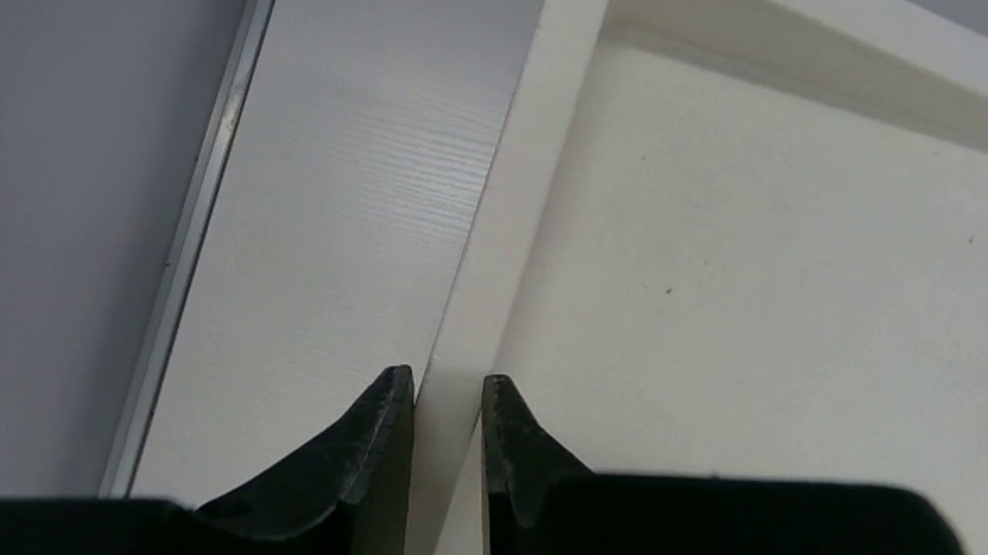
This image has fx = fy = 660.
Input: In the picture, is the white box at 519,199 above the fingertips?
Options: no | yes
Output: yes
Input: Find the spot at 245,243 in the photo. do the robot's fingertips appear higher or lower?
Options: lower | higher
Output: lower
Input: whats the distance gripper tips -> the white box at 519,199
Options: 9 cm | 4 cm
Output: 4 cm
